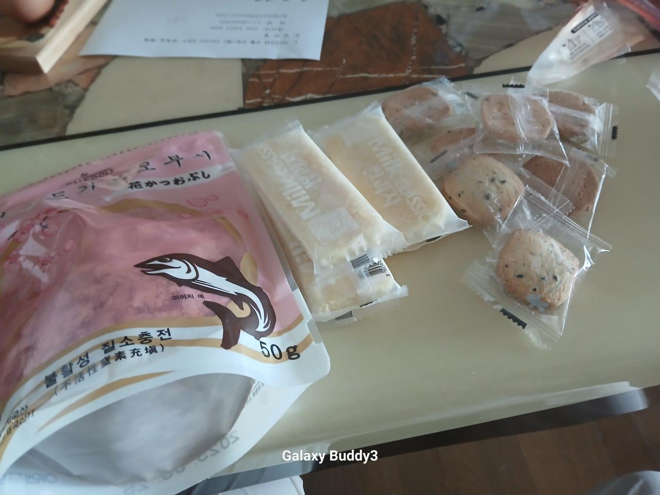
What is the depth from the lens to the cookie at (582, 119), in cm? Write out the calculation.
Edge pixels: (549, 109), (617, 131)
True span across the view ~ 5.2 cm
Apparent span = sqrt((617 - 549)**2 + (131 - 109)**2) = 71 px
Focal length ~ 500 px
Distance = focal length * true span / apparent span = 500 * 5.2 / 71 = 36.6 cm
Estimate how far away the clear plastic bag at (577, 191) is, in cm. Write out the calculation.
Edge pixels: (524, 162), (589, 230)
True span across the view ~ 6.2 cm
Apparent span = sqrt((589 - 524)**2 + (230 - 162)**2) = 94 px
Distance = focal length * true span / apparent span = 500 * 6.2 / 94 = 33.0 cm
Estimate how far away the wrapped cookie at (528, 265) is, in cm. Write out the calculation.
Edge pixels: (573, 221), (504, 314)
True span across the view ~ 6.9 cm
Apparent span = sqrt((573 - 504)**2 + (314 - 221)**2) = 116 px
Distance = focal length * true span / apparent span = 500 * 6.9 / 116 = 29.7 cm
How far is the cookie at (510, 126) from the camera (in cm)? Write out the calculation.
Edge pixels: (473, 147), (564, 147)
True span across the view ~ 6.5 cm
Apparent span = 564 - 473 = 91 px
Distance = focal length * true span / apparent span = 500 * 6.5 / 91 = 35.7 cm
